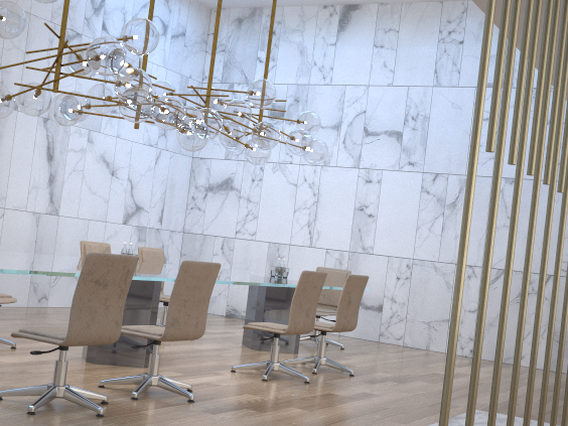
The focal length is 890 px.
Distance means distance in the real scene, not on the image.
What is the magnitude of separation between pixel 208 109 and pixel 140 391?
2715mm

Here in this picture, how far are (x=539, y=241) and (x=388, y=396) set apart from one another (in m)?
5.10

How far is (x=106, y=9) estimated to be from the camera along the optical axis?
12567 mm

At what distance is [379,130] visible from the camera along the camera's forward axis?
43.5ft

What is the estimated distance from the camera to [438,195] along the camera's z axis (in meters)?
12.7

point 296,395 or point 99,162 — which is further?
point 99,162

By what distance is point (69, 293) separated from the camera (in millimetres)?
12400

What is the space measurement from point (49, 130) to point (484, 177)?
19.5 ft

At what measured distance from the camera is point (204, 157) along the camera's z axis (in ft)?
48.1

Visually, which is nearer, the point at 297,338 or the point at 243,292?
the point at 297,338

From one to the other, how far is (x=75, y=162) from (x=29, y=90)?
5356 mm

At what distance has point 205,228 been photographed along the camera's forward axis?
47.6 ft

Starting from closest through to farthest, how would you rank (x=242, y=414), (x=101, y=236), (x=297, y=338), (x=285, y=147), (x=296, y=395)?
(x=242, y=414) < (x=296, y=395) < (x=297, y=338) < (x=101, y=236) < (x=285, y=147)

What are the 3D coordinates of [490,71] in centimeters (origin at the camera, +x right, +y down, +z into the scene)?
(289, -198, 1255)

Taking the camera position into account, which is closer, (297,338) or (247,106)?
(247,106)

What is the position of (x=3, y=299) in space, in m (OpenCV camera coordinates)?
(-2.44, 0.75, 7.72)

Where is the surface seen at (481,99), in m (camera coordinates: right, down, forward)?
(0.50, -0.29, 2.29)

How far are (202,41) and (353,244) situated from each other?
432 centimetres

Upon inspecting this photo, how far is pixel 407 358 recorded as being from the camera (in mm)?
11195

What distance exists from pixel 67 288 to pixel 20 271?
23.8 feet

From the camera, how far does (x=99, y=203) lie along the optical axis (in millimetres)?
12781

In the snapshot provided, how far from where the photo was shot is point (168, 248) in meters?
14.4

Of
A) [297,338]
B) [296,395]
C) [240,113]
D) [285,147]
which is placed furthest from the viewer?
[285,147]
